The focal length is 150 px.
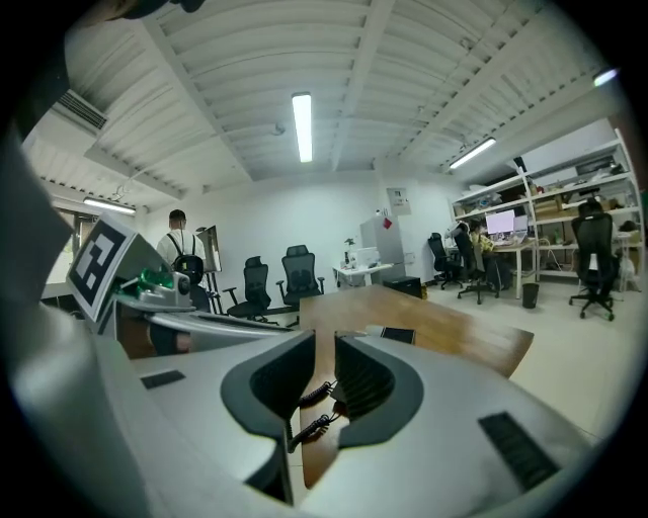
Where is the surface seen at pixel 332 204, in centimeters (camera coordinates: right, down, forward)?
(13.8, -94.7, 265.2)

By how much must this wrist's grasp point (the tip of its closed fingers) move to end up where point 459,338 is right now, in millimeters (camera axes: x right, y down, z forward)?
(368, 165, 197)

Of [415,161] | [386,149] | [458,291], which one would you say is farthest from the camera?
[415,161]

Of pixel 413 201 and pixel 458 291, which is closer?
pixel 458 291

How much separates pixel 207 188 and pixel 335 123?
8.763ft

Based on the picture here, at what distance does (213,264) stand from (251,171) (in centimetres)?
179.0

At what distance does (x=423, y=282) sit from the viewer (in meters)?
2.648

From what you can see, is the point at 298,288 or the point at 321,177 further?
the point at 321,177

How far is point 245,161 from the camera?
214.9cm

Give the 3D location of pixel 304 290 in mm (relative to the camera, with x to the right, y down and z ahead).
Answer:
(-287, 464, 2083)

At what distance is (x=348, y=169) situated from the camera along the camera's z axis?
2.718m

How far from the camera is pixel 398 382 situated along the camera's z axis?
0.207ft

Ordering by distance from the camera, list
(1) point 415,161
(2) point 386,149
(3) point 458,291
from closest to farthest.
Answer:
(3) point 458,291 < (2) point 386,149 < (1) point 415,161

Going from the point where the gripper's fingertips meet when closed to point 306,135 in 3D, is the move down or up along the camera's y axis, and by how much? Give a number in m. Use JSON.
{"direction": "up", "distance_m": 1.419}

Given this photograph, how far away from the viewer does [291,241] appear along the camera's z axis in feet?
8.479

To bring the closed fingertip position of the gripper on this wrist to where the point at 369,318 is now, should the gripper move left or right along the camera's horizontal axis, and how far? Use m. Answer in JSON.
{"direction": "right", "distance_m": 0.176}

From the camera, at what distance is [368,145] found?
7.348 feet

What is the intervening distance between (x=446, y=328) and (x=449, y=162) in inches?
165.67

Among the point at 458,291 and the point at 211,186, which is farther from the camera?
the point at 211,186

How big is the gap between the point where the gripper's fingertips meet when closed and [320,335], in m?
0.427

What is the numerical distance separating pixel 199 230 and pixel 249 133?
1.687 m

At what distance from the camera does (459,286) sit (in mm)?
2170

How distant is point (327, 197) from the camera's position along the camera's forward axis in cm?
265.0

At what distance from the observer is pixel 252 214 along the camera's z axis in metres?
2.538

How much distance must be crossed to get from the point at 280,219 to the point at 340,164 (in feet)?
5.184

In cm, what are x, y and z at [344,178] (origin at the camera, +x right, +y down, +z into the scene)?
(37.6, -150.0, 269.5)

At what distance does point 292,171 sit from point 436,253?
314.2cm
